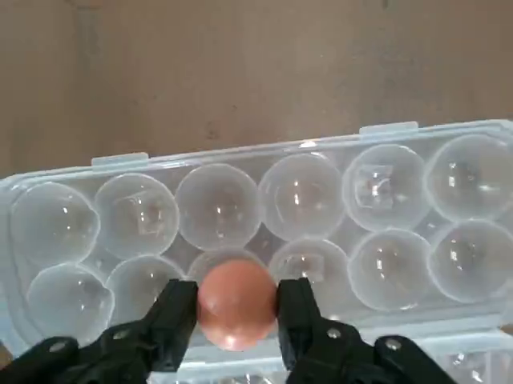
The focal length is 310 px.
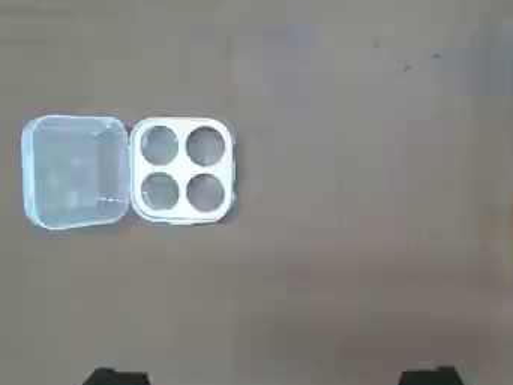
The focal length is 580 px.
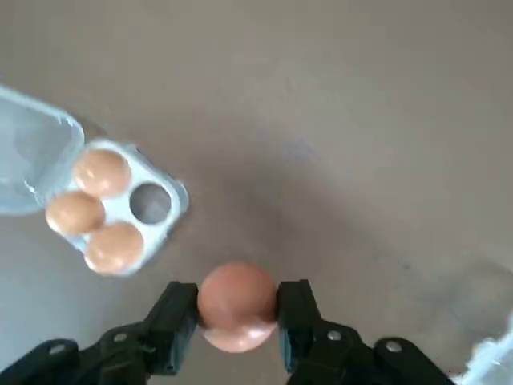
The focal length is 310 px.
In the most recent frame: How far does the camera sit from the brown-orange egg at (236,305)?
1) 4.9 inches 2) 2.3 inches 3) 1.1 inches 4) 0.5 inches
1)
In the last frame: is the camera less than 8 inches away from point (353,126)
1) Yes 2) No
2)
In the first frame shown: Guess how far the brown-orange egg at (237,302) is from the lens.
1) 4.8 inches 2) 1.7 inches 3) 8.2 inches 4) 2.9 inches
1)
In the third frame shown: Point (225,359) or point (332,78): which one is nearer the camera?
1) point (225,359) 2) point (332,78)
2)
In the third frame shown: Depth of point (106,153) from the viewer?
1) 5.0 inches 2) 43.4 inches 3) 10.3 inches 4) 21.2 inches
3)
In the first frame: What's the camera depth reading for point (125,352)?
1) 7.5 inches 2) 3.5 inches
2)
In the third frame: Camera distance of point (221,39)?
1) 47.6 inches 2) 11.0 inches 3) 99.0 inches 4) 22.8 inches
2)
